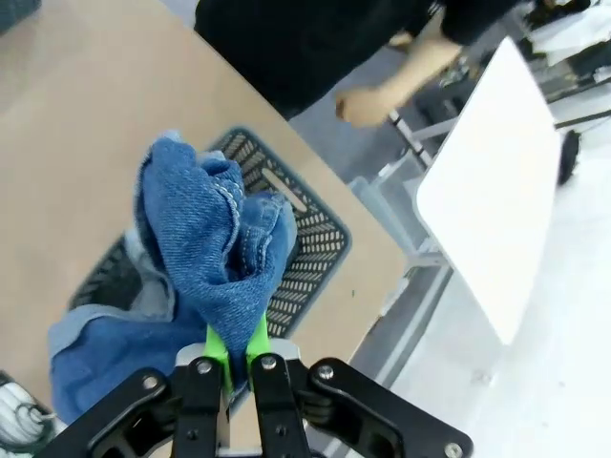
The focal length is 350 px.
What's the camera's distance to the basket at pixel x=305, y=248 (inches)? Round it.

21 in

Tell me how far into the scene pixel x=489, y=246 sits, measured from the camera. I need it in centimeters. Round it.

81 cm

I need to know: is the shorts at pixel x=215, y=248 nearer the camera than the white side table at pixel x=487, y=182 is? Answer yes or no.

yes

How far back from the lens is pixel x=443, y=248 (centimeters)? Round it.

72 cm

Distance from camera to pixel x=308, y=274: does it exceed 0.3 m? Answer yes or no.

yes

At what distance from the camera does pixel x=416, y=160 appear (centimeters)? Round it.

172 cm

